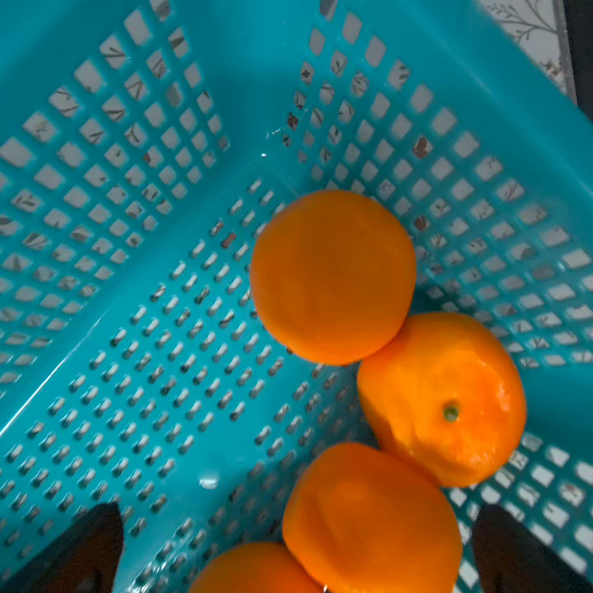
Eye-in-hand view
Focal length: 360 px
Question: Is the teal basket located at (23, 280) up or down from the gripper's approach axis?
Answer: Go up.

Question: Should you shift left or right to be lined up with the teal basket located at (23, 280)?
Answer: That's left.

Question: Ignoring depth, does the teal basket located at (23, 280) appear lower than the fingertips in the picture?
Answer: No.

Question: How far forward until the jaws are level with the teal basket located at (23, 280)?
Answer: I'd say 67mm.

